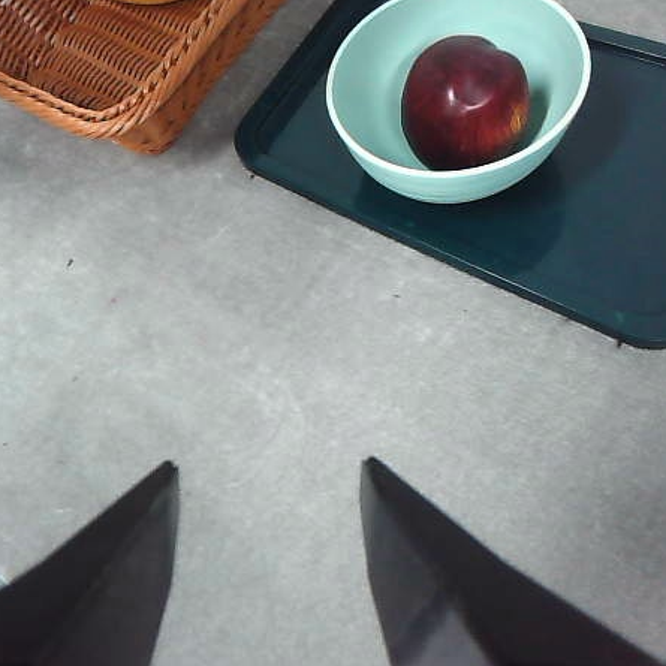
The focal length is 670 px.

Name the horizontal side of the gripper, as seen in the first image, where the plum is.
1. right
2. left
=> 1
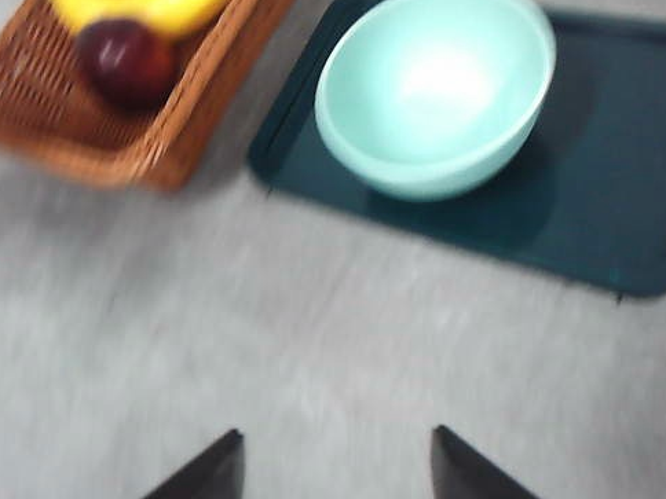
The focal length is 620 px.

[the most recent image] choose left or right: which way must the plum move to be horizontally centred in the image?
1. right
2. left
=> 1
